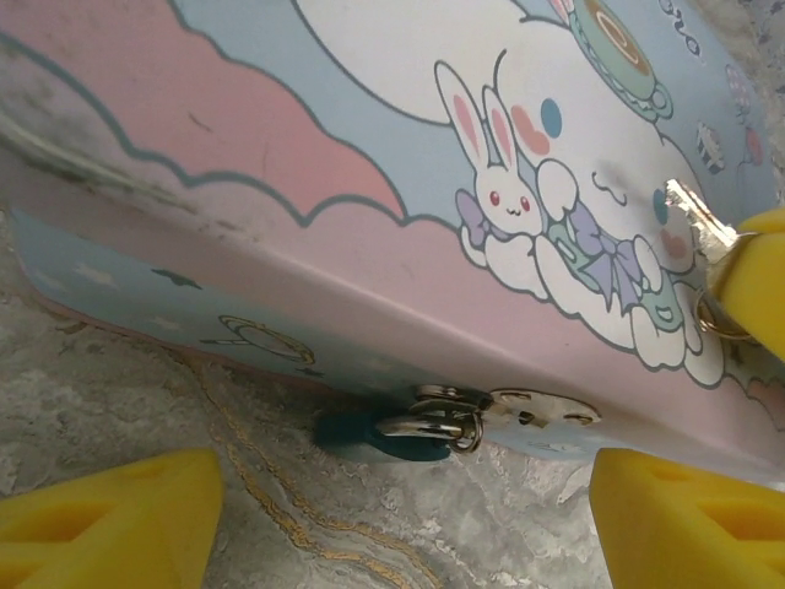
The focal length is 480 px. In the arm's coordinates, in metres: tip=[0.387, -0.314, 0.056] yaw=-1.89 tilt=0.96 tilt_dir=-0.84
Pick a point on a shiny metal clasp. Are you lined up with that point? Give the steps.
Shiny metal clasp: pixel (540, 411)
Going straight down, the gripper lands at: (320, 474)
Offset right in the picture ≈ 0.013 m
Offset up in the picture ≈ 0.011 m
Picture right, in the arm's axes = (cos(yaw), sin(yaw)) = (cos(-1.89), sin(-1.89)) = (-0.314, -0.949)
Picture up, in the arm's axes = (-sin(yaw), cos(yaw)) = (0.949, -0.314)
Move = offset right × picture right + offset up × picture up = 0.013 × (-0.314, -0.949) + 0.011 × (0.949, -0.314) = (0.006, -0.016) m
New position = tip + move = (0.387, -0.314) + (0.006, -0.016) = (0.393, -0.330) m
Distance to move = √(0.006² + (-0.016)²) = 0.017 m
Lined up (within 0.02 m)? 0.017 < 0.02, so yes
